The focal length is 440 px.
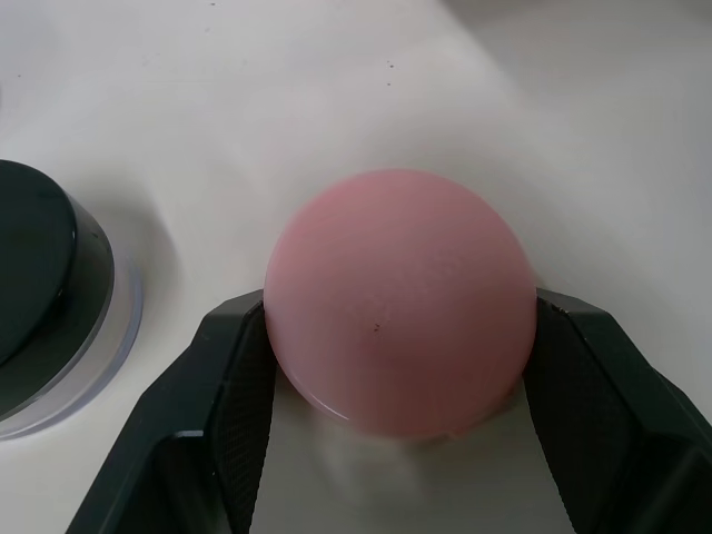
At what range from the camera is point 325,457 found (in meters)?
0.085

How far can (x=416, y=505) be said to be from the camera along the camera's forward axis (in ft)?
0.272

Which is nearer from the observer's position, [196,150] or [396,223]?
[396,223]

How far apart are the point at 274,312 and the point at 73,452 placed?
5.5cm

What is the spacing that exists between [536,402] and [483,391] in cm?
1.2

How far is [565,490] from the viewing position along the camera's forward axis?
74 millimetres

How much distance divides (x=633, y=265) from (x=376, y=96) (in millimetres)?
87

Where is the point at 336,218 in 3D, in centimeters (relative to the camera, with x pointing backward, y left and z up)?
(-9.3, 0.5, 1.0)

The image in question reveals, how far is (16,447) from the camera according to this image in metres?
0.095

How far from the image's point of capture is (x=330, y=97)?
0.138 metres

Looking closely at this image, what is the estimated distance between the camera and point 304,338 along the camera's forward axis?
84mm

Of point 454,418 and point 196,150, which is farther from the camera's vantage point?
point 196,150

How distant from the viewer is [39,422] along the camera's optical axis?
92 mm

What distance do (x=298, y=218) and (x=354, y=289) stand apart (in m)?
0.022

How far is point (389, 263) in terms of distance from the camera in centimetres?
8.7

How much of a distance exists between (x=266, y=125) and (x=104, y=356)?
0.079m

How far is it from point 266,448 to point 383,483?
2.3 centimetres

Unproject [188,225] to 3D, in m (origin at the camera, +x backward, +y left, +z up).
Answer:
(-0.118, 0.046, 0.011)

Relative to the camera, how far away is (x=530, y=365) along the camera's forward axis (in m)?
0.089

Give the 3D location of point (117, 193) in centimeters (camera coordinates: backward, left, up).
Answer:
(-12.4, 6.9, 2.0)

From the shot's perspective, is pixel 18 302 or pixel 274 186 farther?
pixel 274 186
